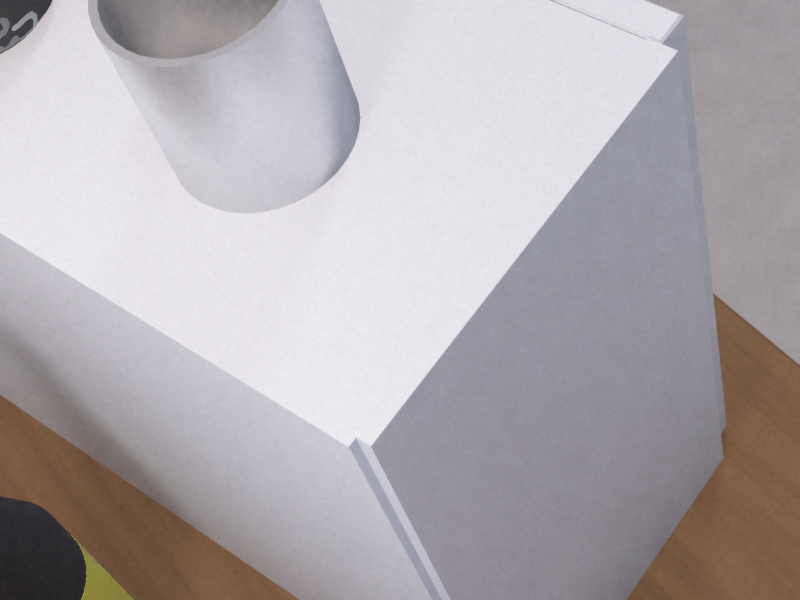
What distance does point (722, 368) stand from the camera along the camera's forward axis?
0.80 metres

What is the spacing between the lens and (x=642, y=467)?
2.231 ft

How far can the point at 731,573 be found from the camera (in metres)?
0.74

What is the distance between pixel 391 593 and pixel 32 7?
0.26 metres

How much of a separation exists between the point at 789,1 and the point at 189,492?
5.061 feet

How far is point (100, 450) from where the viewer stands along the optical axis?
80.9 cm

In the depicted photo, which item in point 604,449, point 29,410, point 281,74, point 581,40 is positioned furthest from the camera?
point 29,410

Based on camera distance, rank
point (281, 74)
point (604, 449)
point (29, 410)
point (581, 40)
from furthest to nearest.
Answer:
1. point (29, 410)
2. point (604, 449)
3. point (581, 40)
4. point (281, 74)

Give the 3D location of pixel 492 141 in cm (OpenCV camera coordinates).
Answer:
(3.0, -5.1, 52.0)

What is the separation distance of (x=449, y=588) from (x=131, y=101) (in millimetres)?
204

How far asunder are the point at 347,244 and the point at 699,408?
255mm

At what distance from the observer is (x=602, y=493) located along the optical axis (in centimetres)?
65.4

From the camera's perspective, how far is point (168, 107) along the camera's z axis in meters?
0.48

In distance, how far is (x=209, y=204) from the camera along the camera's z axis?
530 mm

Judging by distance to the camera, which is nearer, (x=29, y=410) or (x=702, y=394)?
(x=702, y=394)

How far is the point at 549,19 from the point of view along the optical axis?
54.1 centimetres

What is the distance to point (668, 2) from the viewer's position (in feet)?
6.95

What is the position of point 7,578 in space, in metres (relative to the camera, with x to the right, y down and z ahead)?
(-0.156, 0.111, 0.639)

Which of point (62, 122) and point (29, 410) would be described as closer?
point (62, 122)

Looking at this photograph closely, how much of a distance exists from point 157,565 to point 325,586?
14.0 centimetres

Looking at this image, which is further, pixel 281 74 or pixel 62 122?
pixel 62 122

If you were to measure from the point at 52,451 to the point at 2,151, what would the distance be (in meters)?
0.33

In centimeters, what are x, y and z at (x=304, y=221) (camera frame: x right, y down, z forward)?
(-3.1, -2.5, 51.9)
